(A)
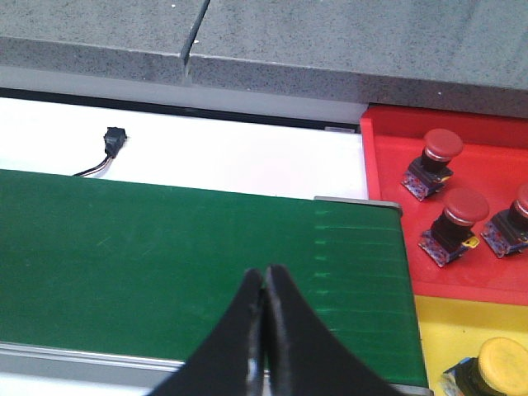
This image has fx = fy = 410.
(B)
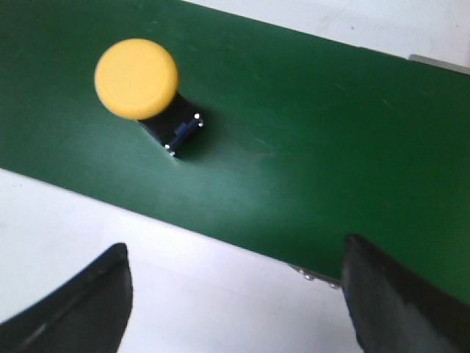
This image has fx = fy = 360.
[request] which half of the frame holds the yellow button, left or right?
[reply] Left.
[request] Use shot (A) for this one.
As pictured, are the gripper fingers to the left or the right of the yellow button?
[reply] Left.
